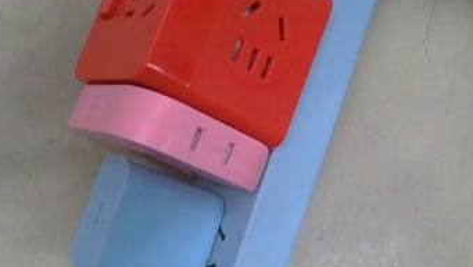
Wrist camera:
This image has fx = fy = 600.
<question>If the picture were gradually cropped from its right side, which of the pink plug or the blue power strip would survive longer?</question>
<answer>The pink plug</answer>
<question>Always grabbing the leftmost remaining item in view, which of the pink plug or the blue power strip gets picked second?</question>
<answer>The blue power strip</answer>
